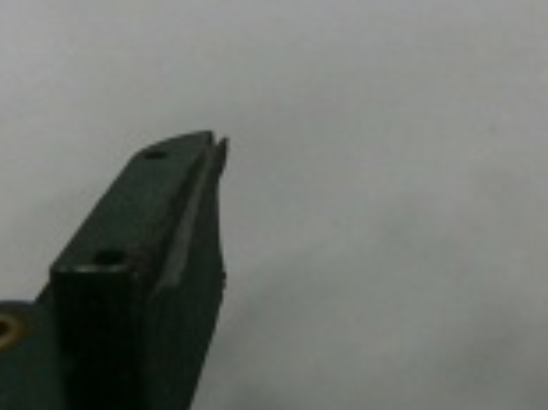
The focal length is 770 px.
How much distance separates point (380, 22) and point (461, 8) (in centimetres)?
1.9

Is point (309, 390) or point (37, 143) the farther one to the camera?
point (37, 143)

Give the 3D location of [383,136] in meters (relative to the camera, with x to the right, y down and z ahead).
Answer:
(0.020, -0.013, 0.137)

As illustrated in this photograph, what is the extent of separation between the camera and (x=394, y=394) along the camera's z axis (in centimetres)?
11.3

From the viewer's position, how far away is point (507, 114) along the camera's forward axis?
141 millimetres

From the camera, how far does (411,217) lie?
0.128m

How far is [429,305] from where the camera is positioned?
0.120m

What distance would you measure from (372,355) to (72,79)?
0.240ft

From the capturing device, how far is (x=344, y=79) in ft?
0.472

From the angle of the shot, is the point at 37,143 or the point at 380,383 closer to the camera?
the point at 380,383

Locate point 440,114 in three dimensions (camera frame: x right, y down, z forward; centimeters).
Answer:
(3.1, -1.7, 14.0)

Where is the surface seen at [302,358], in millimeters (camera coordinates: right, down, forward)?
(4, 22, 115)

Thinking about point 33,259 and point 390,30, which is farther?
point 390,30

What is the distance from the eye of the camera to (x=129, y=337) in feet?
0.232

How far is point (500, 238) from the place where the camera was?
0.127 metres

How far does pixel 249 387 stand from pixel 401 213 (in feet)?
0.125

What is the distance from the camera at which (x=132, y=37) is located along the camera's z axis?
14.8cm

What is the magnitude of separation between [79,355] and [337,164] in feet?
0.233

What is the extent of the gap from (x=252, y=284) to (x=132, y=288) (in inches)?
2.08

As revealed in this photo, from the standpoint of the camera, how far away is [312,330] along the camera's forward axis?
0.118 m
